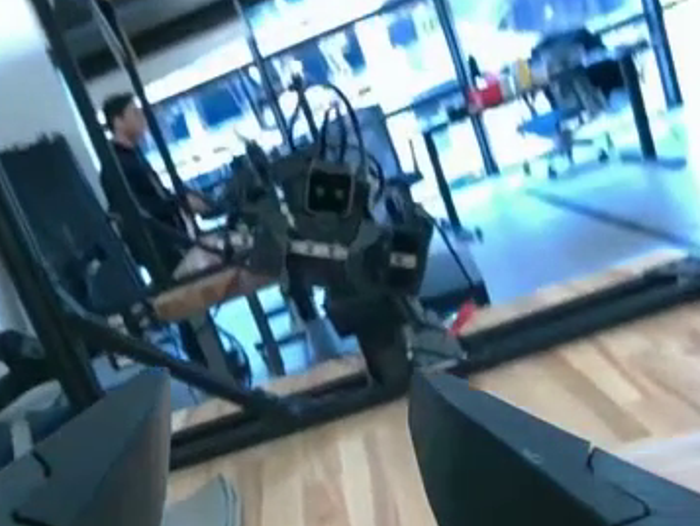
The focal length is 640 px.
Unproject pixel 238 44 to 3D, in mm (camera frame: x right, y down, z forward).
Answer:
(-837, -1615, 4709)

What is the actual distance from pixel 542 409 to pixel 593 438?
7.3cm

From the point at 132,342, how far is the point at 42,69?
137.66 inches

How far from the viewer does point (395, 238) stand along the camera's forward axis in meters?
0.604

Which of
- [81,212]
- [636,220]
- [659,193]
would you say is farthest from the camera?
[659,193]

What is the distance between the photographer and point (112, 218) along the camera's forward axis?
2296 millimetres

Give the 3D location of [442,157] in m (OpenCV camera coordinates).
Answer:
(0.661, -0.783, 4.996)

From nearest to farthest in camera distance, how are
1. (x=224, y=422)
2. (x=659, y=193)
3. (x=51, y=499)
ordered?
(x=51, y=499)
(x=224, y=422)
(x=659, y=193)

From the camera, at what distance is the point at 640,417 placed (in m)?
0.609

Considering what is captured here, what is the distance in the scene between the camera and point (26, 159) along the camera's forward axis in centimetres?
254.4

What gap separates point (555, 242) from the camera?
3676 mm

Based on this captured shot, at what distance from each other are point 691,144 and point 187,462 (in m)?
4.557

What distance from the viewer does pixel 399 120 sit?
16.231ft

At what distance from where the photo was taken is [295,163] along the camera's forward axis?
0.635 metres

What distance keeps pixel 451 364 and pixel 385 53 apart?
4415 millimetres

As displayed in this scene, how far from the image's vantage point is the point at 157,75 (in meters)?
4.679

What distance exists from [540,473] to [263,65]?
4.941 m

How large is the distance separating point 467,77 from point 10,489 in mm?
5126

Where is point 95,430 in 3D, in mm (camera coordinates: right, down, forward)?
(-31, 21, 74)

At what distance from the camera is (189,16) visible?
4632 millimetres

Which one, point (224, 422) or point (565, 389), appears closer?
point (565, 389)

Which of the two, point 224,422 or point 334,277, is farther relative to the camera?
point 224,422

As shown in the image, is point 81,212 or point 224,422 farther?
point 81,212
